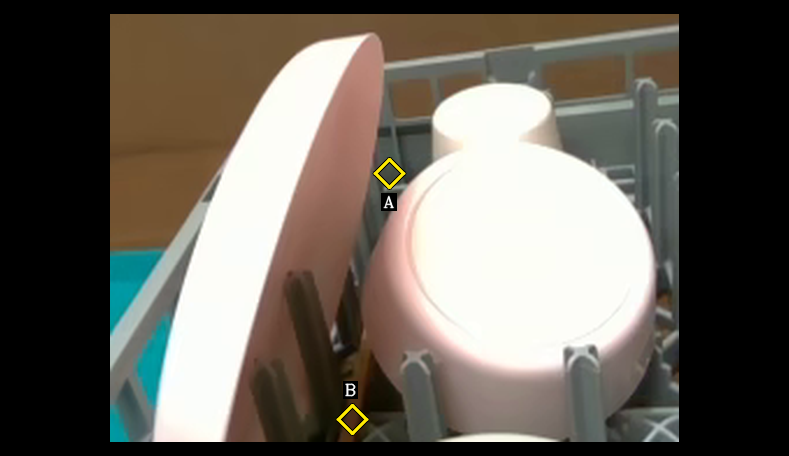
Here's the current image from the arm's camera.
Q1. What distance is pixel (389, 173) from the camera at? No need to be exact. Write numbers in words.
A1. fifty-one centimetres

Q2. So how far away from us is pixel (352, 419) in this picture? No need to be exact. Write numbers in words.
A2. thirty-three centimetres

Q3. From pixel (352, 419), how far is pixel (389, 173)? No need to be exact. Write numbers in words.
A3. twenty-two centimetres

